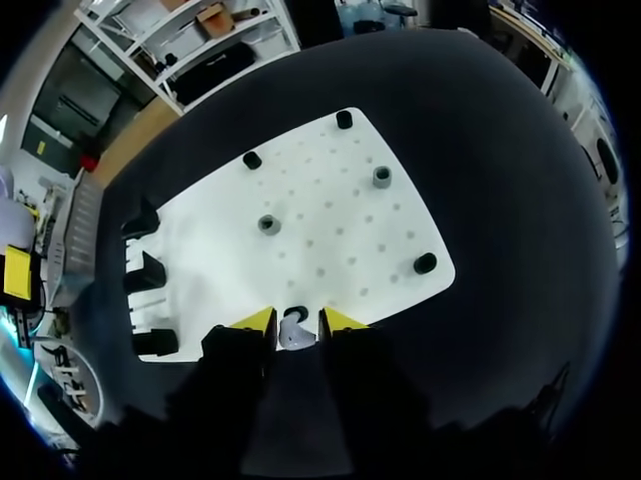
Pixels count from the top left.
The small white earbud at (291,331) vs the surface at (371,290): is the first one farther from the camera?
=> no
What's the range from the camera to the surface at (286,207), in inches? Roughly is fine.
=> approximately 6 inches
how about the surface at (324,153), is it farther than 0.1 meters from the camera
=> yes
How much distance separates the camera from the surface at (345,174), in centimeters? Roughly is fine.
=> approximately 14 centimeters
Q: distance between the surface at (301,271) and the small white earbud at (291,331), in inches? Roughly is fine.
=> approximately 2 inches
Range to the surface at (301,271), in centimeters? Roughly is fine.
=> approximately 13 centimeters
